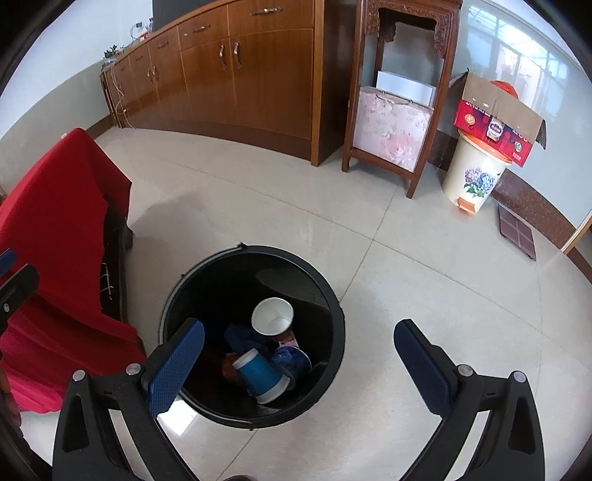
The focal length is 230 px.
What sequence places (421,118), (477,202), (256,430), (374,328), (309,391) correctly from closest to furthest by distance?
(309,391) → (256,430) → (374,328) → (421,118) → (477,202)

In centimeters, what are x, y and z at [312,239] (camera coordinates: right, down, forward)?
(3.8, -4.3, 65.1)

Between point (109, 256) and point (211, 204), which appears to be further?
point (211, 204)

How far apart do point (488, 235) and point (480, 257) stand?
0.545ft

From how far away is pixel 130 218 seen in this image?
0.723 metres

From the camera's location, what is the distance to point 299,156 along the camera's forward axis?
35.24 inches

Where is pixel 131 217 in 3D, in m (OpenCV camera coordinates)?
(-0.677, -0.150, 0.726)

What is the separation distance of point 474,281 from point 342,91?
0.847 metres

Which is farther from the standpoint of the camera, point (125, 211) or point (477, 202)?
point (477, 202)

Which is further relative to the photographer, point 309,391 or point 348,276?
point 348,276

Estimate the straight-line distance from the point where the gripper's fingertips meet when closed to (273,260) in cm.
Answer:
20.7

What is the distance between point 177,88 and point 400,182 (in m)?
1.272

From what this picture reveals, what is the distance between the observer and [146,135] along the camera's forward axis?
1271 millimetres

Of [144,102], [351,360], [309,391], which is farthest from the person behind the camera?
[144,102]

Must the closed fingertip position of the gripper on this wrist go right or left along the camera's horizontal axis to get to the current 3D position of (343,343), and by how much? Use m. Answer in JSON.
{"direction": "right", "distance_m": 0.051}

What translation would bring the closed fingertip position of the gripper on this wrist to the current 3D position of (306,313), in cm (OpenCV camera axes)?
(1.2, 6.3, 24.5)

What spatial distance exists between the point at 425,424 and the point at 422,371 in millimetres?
493

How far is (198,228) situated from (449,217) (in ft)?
2.949

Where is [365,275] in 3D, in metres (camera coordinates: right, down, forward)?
(0.175, 0.053, 0.583)

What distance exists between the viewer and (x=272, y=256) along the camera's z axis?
0.326 metres

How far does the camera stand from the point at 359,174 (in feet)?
2.777

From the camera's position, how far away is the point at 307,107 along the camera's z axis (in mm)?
696

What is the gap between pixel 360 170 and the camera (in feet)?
2.846

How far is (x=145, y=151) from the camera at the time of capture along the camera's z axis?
3.560 feet

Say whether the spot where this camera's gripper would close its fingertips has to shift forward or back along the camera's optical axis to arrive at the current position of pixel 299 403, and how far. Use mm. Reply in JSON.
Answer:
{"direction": "forward", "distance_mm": 76}

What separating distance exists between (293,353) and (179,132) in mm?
1495

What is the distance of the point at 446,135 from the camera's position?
2.664ft
